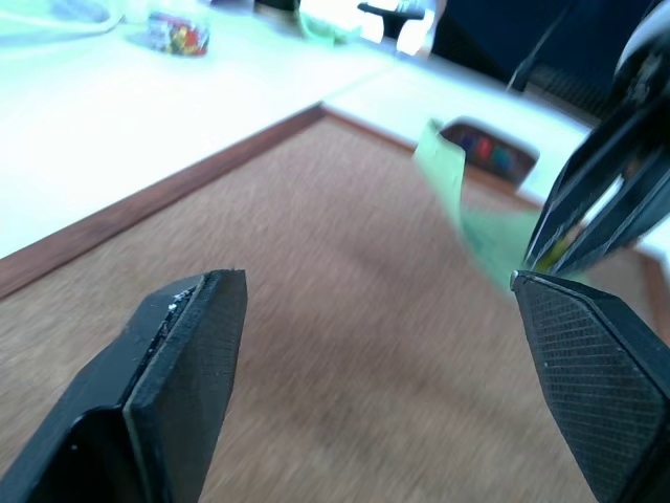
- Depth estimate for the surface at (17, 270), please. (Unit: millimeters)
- 167 mm
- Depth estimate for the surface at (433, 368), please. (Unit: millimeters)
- 179 mm
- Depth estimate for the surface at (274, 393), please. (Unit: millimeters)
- 154 mm
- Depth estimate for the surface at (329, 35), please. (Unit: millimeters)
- 580 mm
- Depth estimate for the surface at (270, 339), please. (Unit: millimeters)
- 172 mm
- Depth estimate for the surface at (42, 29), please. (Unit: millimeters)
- 351 mm
